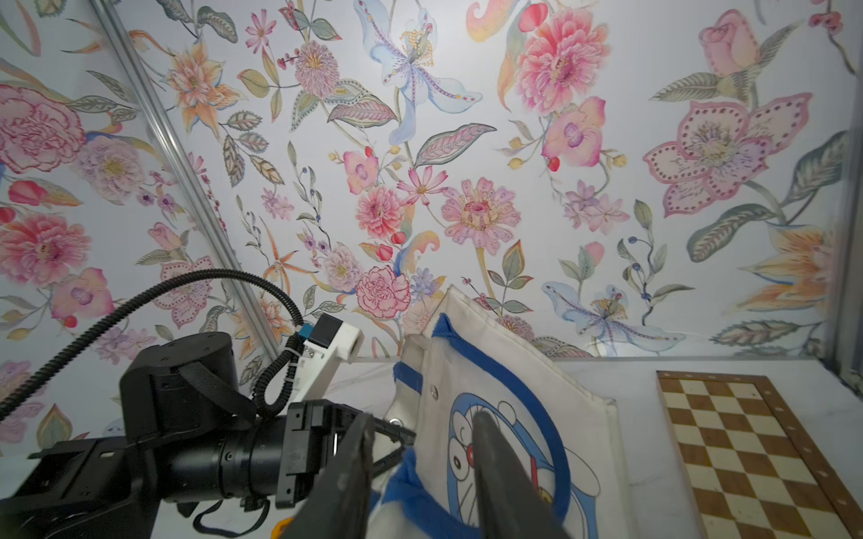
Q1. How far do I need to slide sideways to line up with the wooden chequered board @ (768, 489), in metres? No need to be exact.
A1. 0.35 metres right

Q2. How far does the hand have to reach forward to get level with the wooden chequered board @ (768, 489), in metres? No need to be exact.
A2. 0.12 metres

